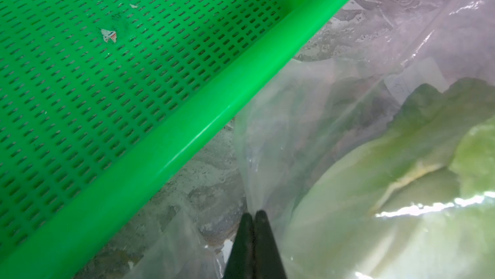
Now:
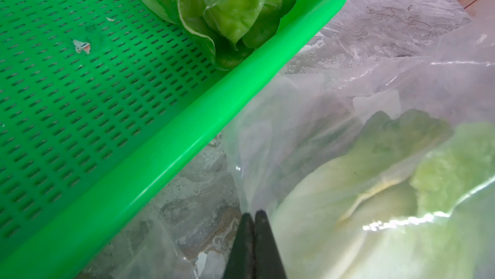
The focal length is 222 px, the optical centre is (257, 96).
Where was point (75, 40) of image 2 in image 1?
[102, 29]
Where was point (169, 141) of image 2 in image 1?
[172, 133]
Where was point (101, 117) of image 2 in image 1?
[128, 104]
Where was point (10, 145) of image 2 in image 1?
[51, 131]
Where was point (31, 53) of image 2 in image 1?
[65, 44]
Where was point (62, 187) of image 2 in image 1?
[96, 171]
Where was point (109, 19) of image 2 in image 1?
[133, 5]
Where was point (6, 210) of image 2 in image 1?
[50, 189]
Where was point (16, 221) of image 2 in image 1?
[58, 200]
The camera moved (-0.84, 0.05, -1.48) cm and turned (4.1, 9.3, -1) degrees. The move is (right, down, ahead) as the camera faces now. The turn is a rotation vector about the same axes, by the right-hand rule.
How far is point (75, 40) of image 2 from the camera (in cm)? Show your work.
Same point in image 1: (102, 29)
Lens distortion: small
With the camera's turn undone = (102, 29) rotated by (-4.1, -9.3, 1) degrees = (47, 35)
Disparity in x = 47 - 75 = -28 px
Pixels from centre = 47 - 257 = -210 px
Depth = (focal length * move right - pixels from centre * move ahead) / disparity = (222 * (-0.84) - (-210) * (-1.48)) / (-28) = (-186.48 - 310.8) / (-28) = -497.28 / (-28) = 17.8 cm
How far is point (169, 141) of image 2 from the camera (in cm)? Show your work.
Same point in image 1: (172, 133)
Lens distortion: small
With the camera's turn undone = (172, 133) rotated by (-4.1, -9.3, 1) degrees = (125, 151)
Disparity in x = 125 - 169 = -44 px
Pixels from centre = 125 - 257 = -132 px
Depth = (focal length * move right - pixels from centre * move ahead) / disparity = (222 * (-0.84) - (-132) * (-1.48)) / (-44) = (-186.48 - 195.36) / (-44) = -381.84 / (-44) = 8.7 cm
